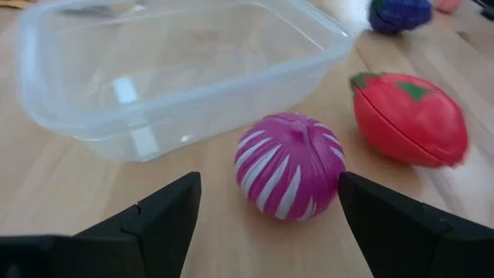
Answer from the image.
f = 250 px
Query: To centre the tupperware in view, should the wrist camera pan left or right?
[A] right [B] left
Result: [B] left
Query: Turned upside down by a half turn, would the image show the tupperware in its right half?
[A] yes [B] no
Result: [A] yes
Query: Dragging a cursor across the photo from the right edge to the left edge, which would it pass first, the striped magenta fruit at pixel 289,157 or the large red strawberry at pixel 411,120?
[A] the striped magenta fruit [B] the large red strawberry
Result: [B] the large red strawberry
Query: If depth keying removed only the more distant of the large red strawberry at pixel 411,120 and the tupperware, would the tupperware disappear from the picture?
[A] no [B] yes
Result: [B] yes
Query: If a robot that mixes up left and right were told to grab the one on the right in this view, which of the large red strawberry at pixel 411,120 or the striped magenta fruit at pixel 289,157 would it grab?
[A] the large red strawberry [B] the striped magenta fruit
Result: [B] the striped magenta fruit
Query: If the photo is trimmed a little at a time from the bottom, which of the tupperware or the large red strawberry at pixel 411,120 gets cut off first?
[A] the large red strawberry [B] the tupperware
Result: [A] the large red strawberry
